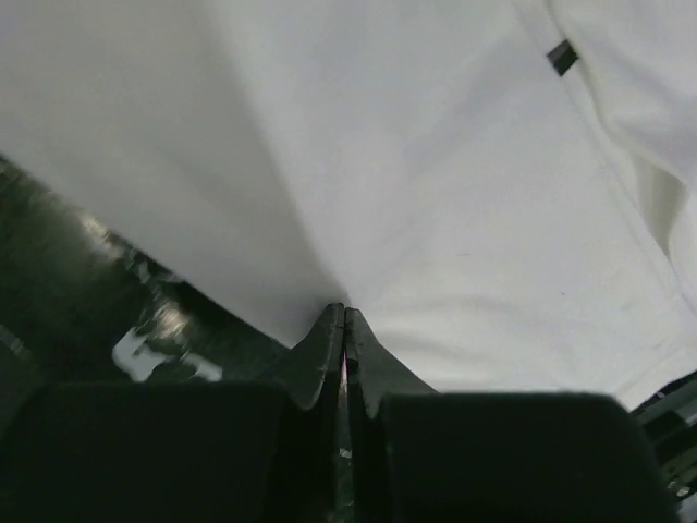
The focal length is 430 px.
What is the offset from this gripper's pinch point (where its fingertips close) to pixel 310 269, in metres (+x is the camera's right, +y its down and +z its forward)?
(-0.011, -0.018, -0.009)

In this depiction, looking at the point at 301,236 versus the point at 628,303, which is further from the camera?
the point at 628,303

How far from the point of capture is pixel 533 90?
5.45 inches

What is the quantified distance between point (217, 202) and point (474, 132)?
3.25 inches

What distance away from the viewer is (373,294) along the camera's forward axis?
5.94 inches

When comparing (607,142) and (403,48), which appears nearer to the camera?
(403,48)

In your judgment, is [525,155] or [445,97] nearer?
[445,97]

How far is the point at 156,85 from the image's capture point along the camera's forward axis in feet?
0.34

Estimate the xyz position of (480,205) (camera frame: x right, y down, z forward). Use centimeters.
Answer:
(4.6, -2.1, 14.8)

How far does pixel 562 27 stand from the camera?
5.10 inches

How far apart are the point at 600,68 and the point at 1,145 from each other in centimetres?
17.5

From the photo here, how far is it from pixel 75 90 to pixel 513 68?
12.1 centimetres

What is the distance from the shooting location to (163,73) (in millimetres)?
103

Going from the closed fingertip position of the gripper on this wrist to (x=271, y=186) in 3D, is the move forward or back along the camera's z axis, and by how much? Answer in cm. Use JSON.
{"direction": "back", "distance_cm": 2.4}

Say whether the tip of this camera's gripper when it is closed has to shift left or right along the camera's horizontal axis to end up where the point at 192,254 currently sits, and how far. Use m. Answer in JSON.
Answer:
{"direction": "left", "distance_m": 0.045}

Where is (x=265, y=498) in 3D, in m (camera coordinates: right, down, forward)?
(-0.006, 0.017, 0.030)

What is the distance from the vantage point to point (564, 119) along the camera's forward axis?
14.8 centimetres

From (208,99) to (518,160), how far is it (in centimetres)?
10.3

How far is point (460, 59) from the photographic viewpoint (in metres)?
0.12

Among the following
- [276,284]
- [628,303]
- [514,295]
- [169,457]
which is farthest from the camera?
[628,303]

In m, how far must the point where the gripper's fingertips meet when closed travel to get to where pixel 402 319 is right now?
0.02

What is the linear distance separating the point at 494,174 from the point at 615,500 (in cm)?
13.0

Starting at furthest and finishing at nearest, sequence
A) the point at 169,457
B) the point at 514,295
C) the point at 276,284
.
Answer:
the point at 514,295 → the point at 276,284 → the point at 169,457

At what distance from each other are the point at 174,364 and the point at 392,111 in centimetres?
10.6

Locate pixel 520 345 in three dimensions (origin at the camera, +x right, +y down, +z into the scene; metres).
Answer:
(0.073, 0.034, 0.181)

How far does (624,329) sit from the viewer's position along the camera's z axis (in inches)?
8.27

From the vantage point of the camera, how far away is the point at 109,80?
10.0 centimetres
